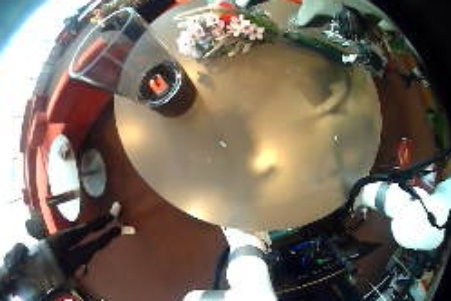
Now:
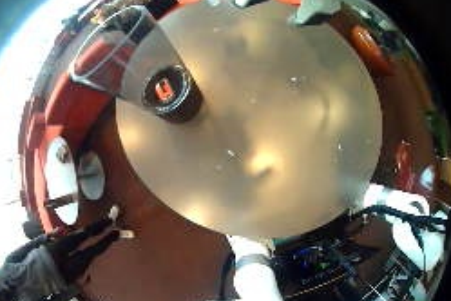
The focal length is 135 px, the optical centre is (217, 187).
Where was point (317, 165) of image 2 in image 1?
[315, 159]
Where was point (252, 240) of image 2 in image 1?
[247, 232]
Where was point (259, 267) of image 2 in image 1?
[253, 259]
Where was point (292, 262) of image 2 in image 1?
[289, 257]
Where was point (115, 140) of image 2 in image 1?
[115, 138]
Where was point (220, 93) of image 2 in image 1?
[216, 87]
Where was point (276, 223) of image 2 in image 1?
[272, 216]
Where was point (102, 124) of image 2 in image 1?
[103, 123]
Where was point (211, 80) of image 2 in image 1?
[209, 76]
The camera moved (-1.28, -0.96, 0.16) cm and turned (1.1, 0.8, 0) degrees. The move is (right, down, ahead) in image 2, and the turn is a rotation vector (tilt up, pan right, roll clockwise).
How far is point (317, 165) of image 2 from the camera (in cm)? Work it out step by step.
In image 1: (315, 159)
Lens distortion: too large to triangulate
Depth ≈ 29.2 cm
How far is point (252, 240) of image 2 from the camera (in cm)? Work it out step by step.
In image 1: (247, 232)
Lens distortion: small
Without the rotation = (247, 232) rotated by (-1.1, -0.8, 0) degrees = (245, 235)
Shift in x = 245 - 252 = -7 px, too small to triangulate
Depth ≈ 35.4 cm
